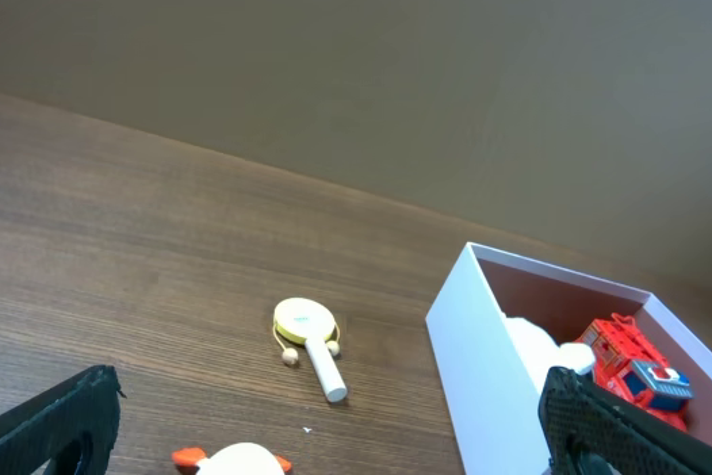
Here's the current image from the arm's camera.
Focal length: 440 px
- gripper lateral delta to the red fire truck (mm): 232 right
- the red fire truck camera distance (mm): 336
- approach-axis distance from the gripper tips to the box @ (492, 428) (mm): 119
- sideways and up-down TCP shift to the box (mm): 98 right, then 156 down
